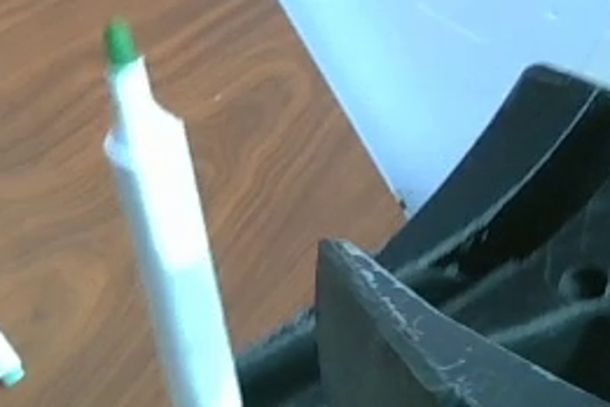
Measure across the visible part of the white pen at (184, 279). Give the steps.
Real size ≈ 1.2 cm
Edge pixels: (144, 290), (212, 273)
Size in pixels = √((212 - 144)² + (290 - 273)²) = 70 px
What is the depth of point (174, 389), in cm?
16.4
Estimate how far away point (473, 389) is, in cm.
9.1
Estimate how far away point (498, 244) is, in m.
0.202
